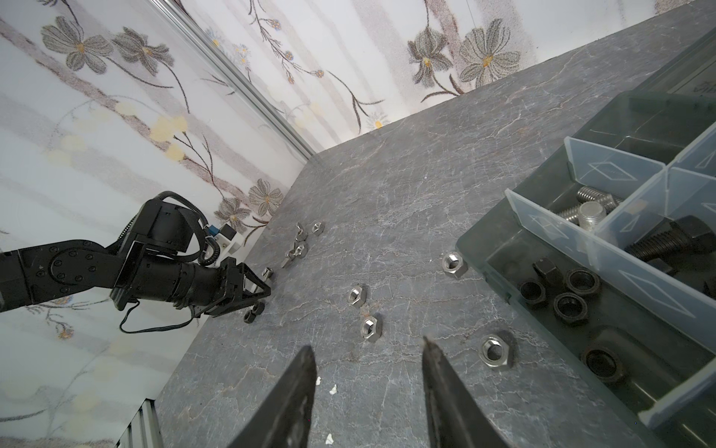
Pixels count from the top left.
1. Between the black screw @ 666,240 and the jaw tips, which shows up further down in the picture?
the jaw tips
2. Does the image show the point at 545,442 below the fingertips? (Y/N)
Y
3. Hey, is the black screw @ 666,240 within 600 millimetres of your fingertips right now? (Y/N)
Y
